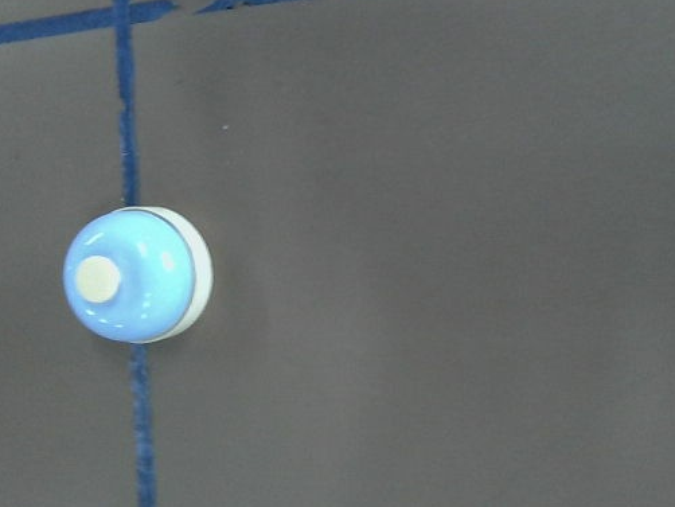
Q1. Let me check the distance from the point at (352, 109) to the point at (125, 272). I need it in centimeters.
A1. About 12 centimeters.

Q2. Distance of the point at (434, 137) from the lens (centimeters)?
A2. About 27 centimeters.

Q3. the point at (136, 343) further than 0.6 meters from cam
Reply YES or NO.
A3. NO.

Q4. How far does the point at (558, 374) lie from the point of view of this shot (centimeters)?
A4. About 26 centimeters.

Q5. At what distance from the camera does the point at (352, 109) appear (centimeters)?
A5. About 28 centimeters.

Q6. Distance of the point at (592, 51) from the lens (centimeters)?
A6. About 25 centimeters.

